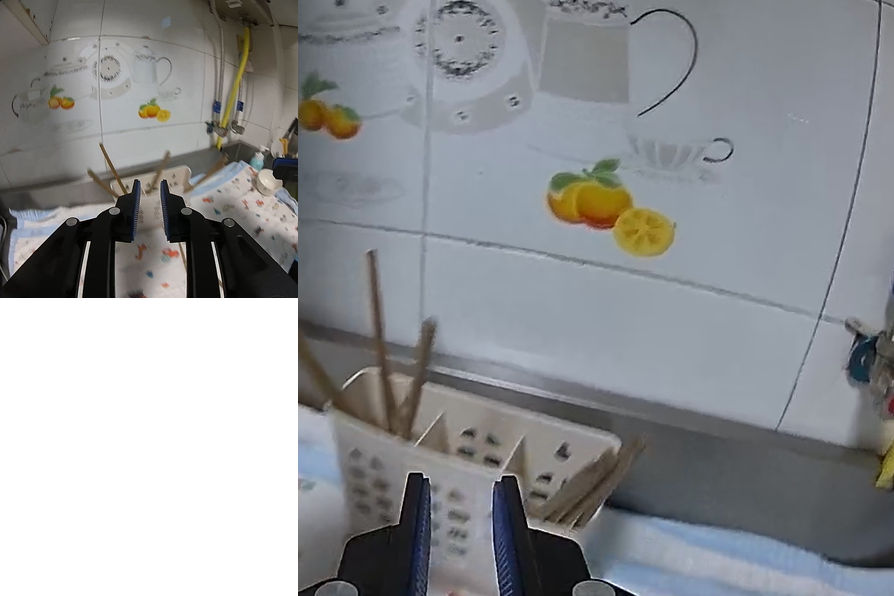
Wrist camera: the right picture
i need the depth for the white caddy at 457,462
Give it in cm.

31.4 cm

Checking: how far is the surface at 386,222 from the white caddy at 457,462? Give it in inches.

8.9 in

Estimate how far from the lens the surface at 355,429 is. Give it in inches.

12.9 in

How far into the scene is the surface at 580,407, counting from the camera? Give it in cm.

45.0 cm

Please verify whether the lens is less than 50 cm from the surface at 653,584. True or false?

True

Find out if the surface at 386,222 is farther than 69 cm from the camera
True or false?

False

